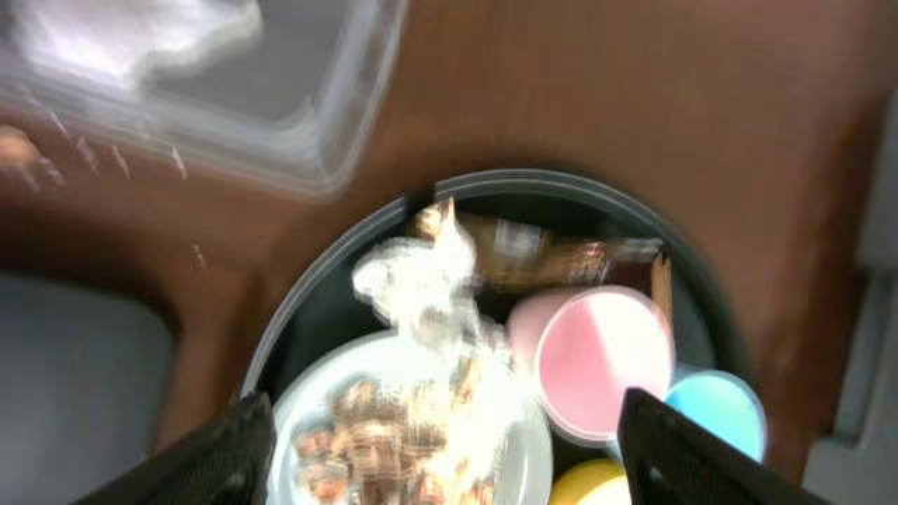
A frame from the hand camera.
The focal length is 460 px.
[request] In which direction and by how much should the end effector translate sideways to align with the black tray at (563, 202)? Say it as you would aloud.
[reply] eight centimetres to the right
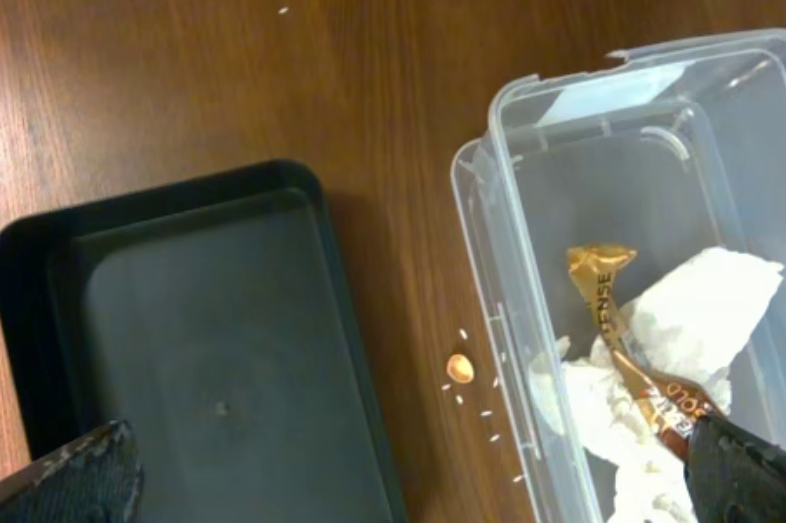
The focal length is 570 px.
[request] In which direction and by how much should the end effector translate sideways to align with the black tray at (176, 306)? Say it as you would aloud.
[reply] fifteen centimetres to the left
